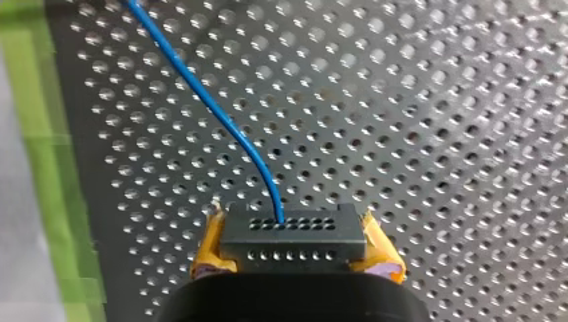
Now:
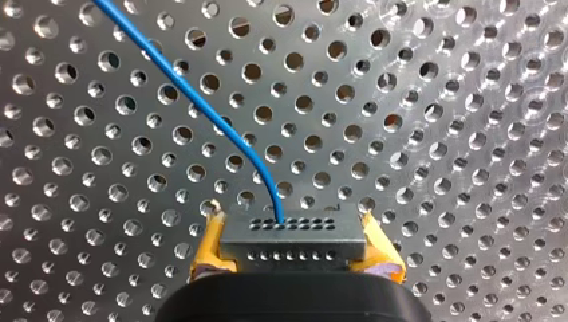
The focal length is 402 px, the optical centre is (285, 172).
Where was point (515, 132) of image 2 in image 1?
[528, 253]
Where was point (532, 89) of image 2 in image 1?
[541, 229]
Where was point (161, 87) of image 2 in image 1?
[304, 196]
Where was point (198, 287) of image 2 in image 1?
on the gripper
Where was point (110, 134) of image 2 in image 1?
hidden
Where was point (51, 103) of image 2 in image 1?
[240, 195]
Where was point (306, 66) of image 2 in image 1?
[394, 196]
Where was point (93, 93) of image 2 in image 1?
[265, 193]
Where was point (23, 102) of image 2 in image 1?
[225, 193]
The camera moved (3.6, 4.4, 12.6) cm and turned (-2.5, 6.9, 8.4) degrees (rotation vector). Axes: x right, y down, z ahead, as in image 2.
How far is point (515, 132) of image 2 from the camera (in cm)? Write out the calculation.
Match in image 1: (528, 253)
Lens distortion: small
With the camera's turn undone = (528, 253) rotated by (2.5, -6.9, -8.4) degrees = (472, 200)
Disparity in y = 200 - 132 = 68 px
Pixels from centre = 200 - 172 = 28 px
Depth = (focal length · move down - pixels from centre · move ahead) / disparity = (402 · 4.4 - 28 · 12.6) / 68 = (1768.8 - 352.8) / 68 = 1416 / 68 = 20.8 cm
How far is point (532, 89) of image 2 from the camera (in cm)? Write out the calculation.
Match in image 1: (541, 229)
Lens distortion: small
With the camera's turn undone = (541, 229) rotated by (2.5, -6.9, -8.4) degrees = (481, 176)
Disparity in y = 176 - 89 = 87 px
Pixels from centre = 176 - 172 = 4 px
Depth = (focal length · move down - pixels from centre · move ahead) / disparity = (402 · 4.4 - 4 · 12.6) / 87 = (1768.8 - 50.4) / 87 = 1718.4 / 87 = 19.8 cm
